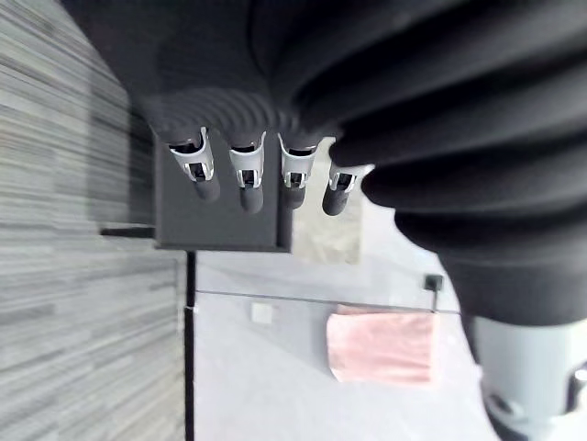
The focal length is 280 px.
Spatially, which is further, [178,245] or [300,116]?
[178,245]

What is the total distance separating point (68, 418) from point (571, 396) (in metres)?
1.001

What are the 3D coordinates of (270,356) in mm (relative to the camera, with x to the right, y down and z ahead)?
(-122, 507, 1104)

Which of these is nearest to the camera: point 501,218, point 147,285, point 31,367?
point 501,218

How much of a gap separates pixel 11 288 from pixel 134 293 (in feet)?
1.057

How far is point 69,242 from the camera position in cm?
69.0

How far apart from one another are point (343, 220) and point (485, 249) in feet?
2.106

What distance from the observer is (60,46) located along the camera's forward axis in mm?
641

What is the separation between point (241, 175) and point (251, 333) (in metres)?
1.069

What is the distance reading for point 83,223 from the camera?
71.8 cm

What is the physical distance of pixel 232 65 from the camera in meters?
0.069

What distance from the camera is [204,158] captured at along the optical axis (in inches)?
5.56

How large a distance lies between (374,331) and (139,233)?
0.849 metres

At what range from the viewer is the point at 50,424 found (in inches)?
25.84

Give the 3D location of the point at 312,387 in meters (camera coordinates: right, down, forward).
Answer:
(0.044, 0.606, 1.067)

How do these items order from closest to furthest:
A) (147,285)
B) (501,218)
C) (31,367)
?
1. (501,218)
2. (31,367)
3. (147,285)

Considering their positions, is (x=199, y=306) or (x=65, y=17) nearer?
(x=65, y=17)

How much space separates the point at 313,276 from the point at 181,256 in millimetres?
512

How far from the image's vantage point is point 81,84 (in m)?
0.694

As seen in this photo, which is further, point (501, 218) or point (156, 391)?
point (156, 391)

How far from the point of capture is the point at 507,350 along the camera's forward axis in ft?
0.425

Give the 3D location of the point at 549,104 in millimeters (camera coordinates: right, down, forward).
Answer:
(43, -22, 48)

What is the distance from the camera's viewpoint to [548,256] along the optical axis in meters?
0.074
